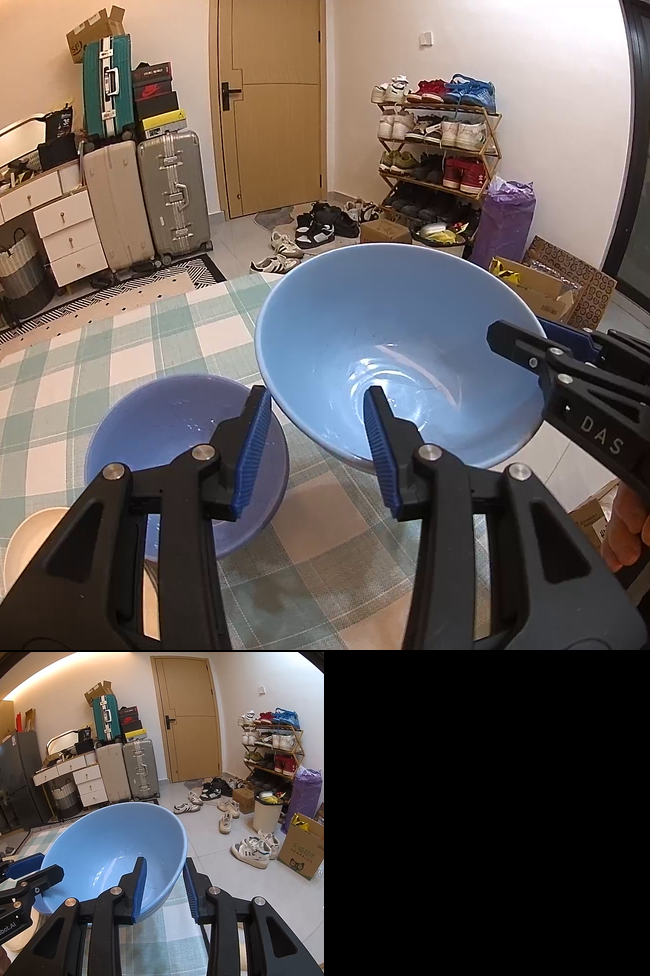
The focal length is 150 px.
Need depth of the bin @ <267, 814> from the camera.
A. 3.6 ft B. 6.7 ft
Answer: A.
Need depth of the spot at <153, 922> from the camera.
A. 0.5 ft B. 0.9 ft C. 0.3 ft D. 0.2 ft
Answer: B.
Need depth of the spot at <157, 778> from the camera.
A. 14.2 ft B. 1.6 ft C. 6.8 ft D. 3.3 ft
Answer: C.
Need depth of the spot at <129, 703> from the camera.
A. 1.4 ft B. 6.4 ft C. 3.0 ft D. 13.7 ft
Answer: B.
